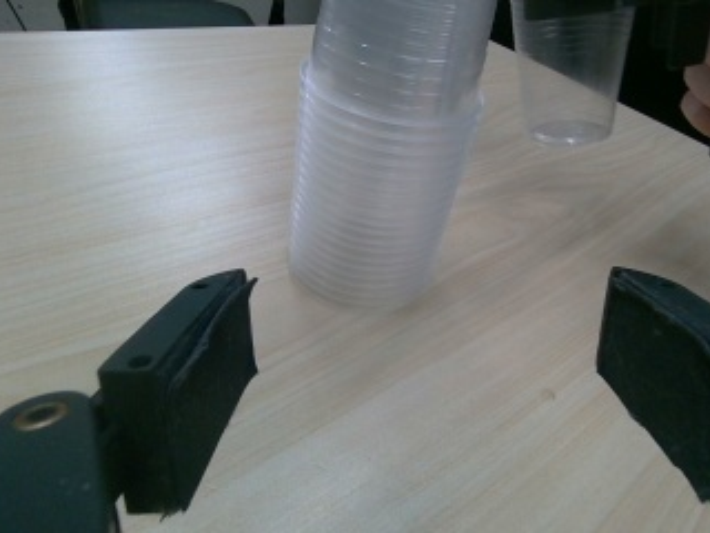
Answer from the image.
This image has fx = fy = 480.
Point <451, 469> appears at a camera distance of 0.170 metres.
The z-distance from the camera to point <666, 285> is 0.084 metres.
Point <593, 327> is at a depth of 0.235 metres.
